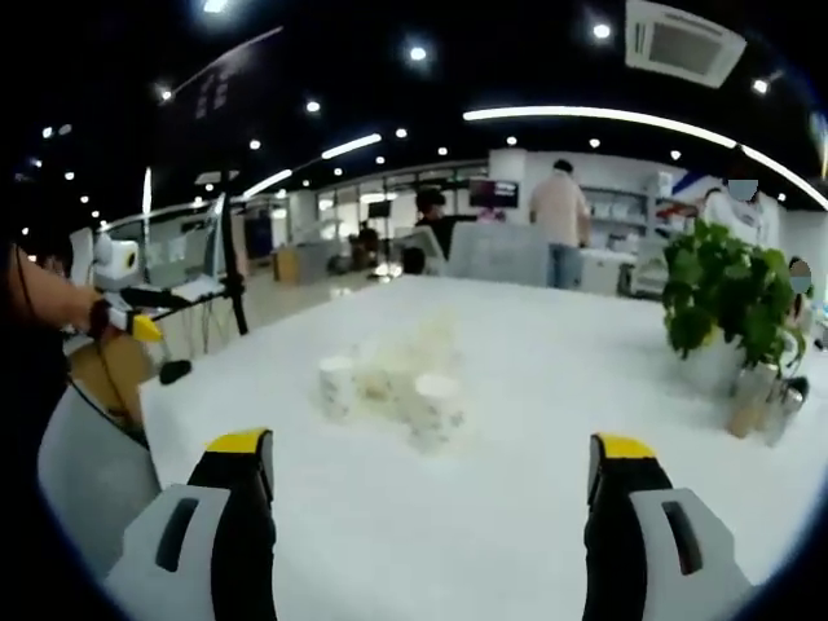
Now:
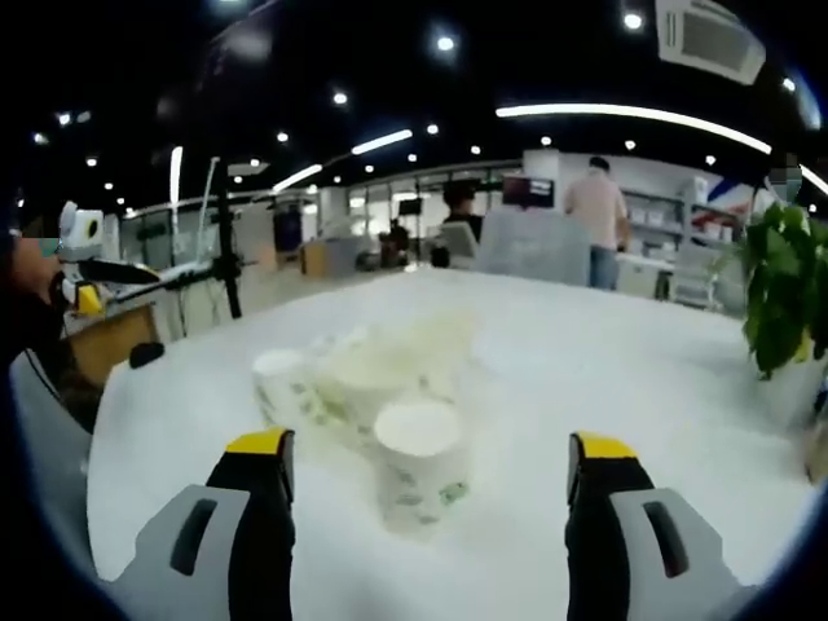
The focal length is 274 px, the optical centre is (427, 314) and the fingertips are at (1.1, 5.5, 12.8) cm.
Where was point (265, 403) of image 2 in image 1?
[332, 392]
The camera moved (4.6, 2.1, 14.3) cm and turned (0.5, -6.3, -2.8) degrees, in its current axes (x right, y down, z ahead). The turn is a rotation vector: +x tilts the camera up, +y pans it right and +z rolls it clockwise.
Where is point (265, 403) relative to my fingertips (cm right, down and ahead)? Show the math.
Same point in image 1: (332, 392)
Lens distortion: too large to triangulate
Estimated depth ≈ 18.7 cm
Right of the camera ≈ -13.1 cm
Down from the camera ≈ 7.2 cm
From the fingertips = (right, down, depth) - fingertips = (-13.1, 7.2, 18.7) - (1.1, 5.5, 12.8) = (-14.2, 1.7, 5.9) cm
Between the fingers? no
